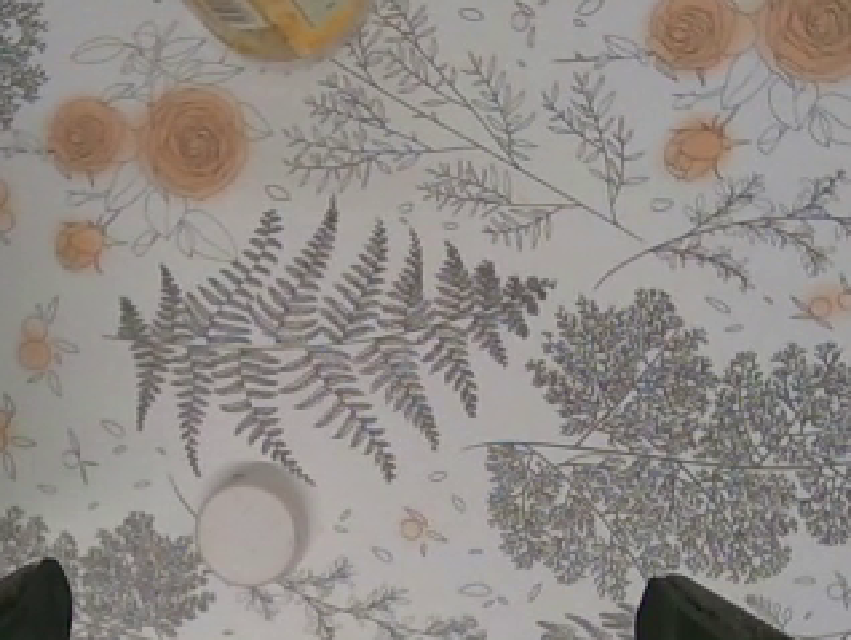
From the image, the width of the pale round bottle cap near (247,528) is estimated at 37 millimetres.
